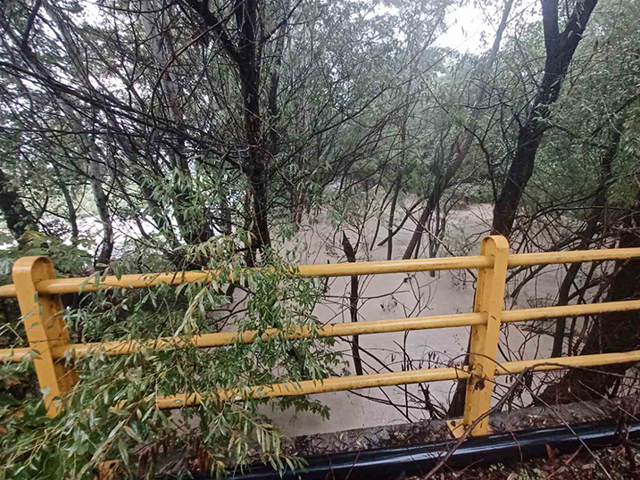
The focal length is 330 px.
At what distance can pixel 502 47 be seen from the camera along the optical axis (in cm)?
630

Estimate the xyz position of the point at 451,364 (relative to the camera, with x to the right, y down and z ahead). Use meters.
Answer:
(1.06, 1.00, 2.61)

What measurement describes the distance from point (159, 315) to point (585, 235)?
14.6ft

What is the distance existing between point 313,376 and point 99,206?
4.72 meters

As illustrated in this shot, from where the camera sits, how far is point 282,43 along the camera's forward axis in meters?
3.58

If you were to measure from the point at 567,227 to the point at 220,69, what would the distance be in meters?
4.36

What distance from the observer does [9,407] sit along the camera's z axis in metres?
1.66

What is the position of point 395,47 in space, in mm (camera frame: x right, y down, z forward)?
(1504, -3777, 6444)

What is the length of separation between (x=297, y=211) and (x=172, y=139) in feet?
4.08

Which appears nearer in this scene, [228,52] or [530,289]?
[228,52]

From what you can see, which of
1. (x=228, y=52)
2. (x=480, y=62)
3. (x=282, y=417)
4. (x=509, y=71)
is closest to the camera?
(x=228, y=52)

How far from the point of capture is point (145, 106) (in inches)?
117

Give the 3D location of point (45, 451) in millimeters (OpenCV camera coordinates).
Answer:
(-1106, 859, 1388)

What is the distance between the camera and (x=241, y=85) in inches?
108

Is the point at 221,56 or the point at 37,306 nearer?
the point at 37,306

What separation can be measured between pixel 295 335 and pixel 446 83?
764 cm

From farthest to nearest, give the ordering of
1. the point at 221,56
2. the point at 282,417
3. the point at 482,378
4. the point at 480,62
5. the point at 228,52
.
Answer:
the point at 480,62, the point at 282,417, the point at 221,56, the point at 228,52, the point at 482,378

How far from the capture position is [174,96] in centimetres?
354

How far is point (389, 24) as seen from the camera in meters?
6.74

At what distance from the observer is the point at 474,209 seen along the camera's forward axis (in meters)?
9.57

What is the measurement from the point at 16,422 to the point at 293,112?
3.56 metres

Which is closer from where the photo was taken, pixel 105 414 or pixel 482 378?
pixel 105 414

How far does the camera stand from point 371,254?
25.5 feet
